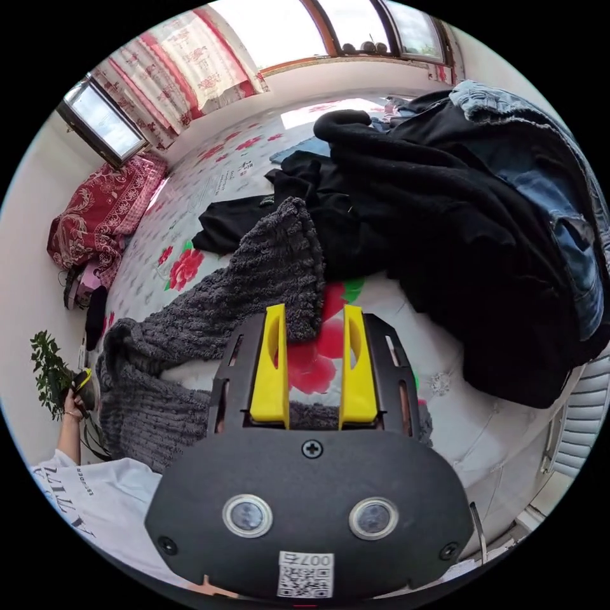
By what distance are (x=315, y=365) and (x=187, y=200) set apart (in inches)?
38.03

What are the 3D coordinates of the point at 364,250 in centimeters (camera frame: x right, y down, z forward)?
(9.3, -9.1, 25.7)

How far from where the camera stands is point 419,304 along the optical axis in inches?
9.86

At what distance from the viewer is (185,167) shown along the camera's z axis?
103.4 centimetres

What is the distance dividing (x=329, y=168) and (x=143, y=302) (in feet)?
2.539

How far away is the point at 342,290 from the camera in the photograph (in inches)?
12.20

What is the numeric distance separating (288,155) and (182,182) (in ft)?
2.924

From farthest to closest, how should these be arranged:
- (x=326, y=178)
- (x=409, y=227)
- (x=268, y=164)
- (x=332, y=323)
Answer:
(x=268, y=164)
(x=326, y=178)
(x=332, y=323)
(x=409, y=227)

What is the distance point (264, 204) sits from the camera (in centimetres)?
44.4

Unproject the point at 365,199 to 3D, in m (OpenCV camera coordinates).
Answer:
(0.109, -0.194, 0.269)

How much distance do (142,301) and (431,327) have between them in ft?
2.849

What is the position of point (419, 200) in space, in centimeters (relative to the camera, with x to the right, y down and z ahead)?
(15.2, -14.3, 17.9)

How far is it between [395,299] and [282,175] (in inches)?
17.17

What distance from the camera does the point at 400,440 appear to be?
0.143 ft

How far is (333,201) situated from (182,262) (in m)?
0.491

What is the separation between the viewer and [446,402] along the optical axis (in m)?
0.203

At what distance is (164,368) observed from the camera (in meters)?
0.360

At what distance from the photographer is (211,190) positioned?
628 mm

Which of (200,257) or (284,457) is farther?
(200,257)

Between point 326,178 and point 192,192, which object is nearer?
point 326,178

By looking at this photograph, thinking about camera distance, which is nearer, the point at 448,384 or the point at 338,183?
the point at 448,384

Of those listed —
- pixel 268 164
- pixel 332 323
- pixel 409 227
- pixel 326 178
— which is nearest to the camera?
pixel 409 227

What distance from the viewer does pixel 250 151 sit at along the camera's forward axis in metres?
0.680
